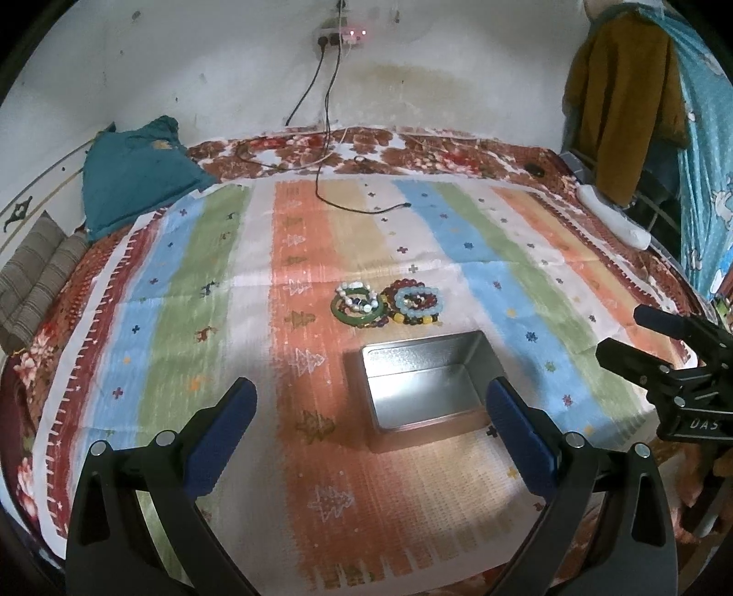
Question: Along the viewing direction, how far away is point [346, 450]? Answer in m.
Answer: 0.256 m.

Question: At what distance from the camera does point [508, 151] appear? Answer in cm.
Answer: 101.9 cm.

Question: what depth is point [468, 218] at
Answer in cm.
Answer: 63.6 cm.

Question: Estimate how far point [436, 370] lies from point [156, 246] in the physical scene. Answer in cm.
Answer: 59.0 cm.

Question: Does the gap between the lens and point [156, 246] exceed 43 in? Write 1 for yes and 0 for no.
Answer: 0

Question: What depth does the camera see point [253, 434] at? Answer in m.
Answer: 0.250 m.

